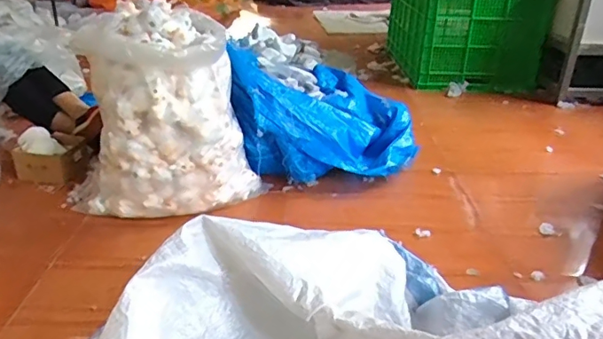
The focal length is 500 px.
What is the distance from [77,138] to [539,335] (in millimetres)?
1554

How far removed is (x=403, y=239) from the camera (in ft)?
4.647

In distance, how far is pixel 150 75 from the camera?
125.1 centimetres

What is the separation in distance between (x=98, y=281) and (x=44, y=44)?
106.1cm

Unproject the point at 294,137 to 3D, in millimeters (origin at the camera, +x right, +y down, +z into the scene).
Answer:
(-21, -97, 1541)

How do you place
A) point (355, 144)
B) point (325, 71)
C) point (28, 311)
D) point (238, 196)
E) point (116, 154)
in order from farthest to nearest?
1. point (325, 71)
2. point (355, 144)
3. point (238, 196)
4. point (116, 154)
5. point (28, 311)

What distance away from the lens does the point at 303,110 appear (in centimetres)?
159.2

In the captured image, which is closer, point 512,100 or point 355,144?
point 355,144

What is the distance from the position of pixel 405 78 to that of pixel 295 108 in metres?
1.167

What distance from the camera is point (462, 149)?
190.8 cm

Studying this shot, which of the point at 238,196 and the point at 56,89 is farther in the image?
the point at 56,89

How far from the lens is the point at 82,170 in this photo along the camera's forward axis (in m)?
1.639

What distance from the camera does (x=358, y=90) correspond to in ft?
6.764

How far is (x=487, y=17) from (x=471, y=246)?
137.4cm

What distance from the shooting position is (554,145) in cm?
198.9

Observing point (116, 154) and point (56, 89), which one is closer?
point (116, 154)

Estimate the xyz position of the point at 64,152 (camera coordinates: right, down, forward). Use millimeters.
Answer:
(-775, -56, 1630)

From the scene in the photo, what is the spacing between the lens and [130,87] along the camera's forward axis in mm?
1294

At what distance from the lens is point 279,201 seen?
153.4 cm

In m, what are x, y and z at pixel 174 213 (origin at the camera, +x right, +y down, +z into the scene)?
(-0.360, 0.124, 1.410)

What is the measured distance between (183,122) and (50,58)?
83.4 centimetres

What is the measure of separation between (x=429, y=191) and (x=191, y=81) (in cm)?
92.4

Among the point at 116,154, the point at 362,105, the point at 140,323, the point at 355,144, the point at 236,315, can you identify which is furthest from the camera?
the point at 362,105
